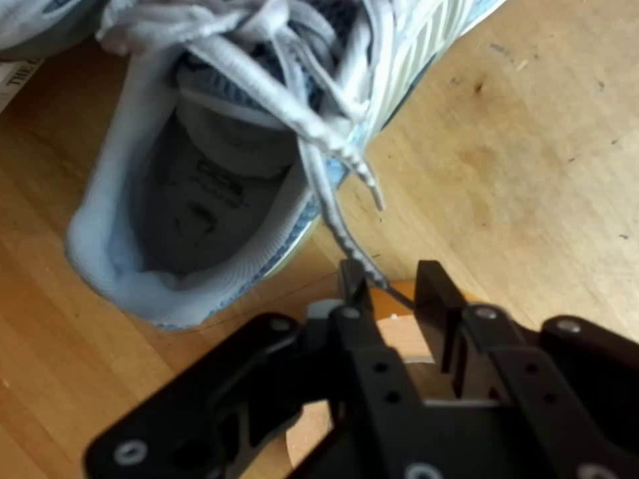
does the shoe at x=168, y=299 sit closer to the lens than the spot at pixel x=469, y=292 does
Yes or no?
Yes
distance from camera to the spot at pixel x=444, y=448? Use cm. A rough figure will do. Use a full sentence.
Seen from the camera, the spot at pixel x=444, y=448 lies at a depth of 8 centimetres.
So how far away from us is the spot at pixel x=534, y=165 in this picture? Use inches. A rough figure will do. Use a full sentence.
The depth of the spot at pixel x=534, y=165 is 9 inches.
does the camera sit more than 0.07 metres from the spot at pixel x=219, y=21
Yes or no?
Yes
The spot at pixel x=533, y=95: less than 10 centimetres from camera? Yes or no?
No
